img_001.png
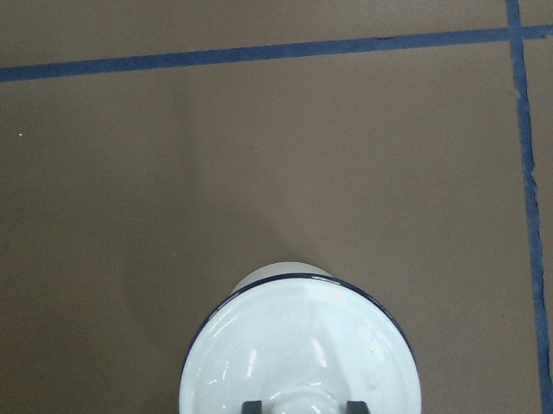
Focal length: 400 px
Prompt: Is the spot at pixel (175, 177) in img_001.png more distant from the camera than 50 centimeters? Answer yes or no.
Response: No.

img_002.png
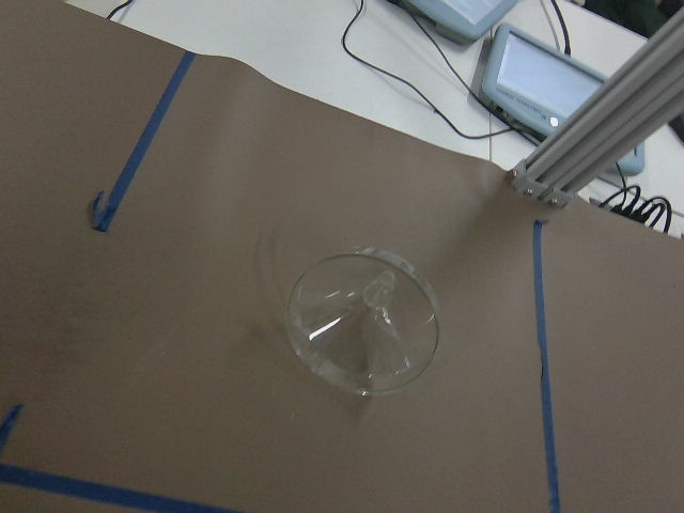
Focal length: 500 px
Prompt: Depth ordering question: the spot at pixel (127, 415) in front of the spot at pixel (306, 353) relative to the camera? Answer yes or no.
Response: Yes.

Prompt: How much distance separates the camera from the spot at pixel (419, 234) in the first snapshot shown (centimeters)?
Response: About 28.9 centimeters.

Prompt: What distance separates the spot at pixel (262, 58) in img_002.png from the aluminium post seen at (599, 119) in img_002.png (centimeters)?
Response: About 39.7 centimeters.

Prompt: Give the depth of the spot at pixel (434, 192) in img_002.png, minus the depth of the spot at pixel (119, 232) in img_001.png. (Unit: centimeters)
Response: 22.5 centimeters.

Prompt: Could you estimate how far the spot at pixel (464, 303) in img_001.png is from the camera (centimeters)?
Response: About 28.9 centimeters.

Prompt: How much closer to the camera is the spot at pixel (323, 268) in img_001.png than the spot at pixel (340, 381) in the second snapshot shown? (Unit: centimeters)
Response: 10.8 centimeters.

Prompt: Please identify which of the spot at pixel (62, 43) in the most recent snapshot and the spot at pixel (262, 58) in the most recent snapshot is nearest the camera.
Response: The spot at pixel (62, 43) in the most recent snapshot.

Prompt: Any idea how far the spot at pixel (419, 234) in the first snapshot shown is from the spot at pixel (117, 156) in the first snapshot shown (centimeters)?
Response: About 22.2 centimeters.

